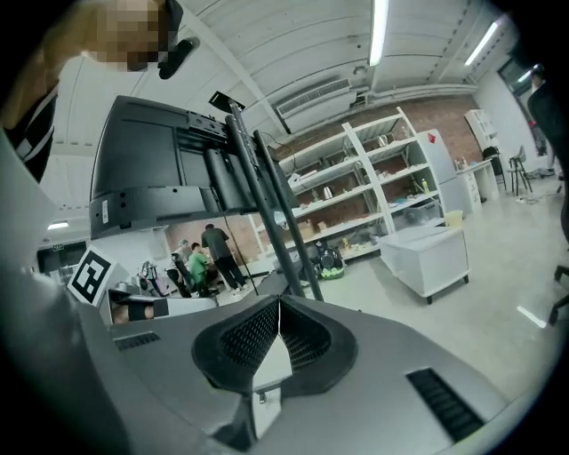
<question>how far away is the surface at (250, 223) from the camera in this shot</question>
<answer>3017 millimeters from the camera.</answer>
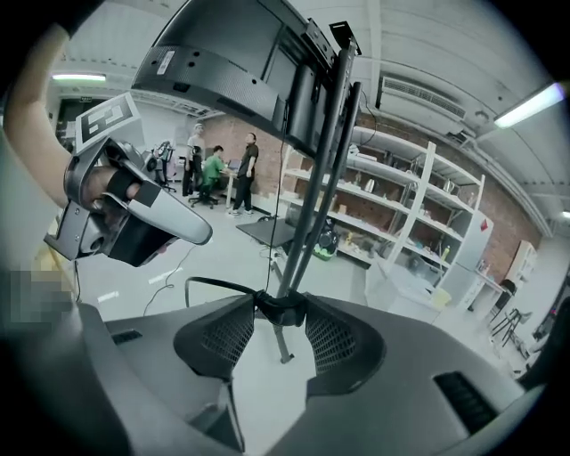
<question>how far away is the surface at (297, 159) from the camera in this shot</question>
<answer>2471 millimeters from the camera.</answer>
